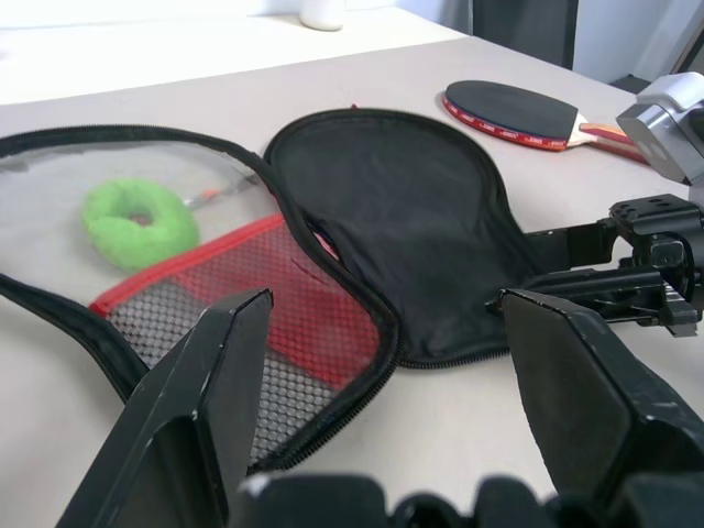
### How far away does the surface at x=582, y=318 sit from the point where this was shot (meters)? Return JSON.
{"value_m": 0.076}

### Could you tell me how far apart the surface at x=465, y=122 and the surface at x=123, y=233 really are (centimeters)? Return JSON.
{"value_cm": 37.8}

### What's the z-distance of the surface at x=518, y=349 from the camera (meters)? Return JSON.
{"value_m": 0.099}

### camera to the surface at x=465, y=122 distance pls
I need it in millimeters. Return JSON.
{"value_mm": 483}

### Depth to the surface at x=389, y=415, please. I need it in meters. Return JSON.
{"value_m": 0.203}

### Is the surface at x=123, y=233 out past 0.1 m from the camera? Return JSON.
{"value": true}

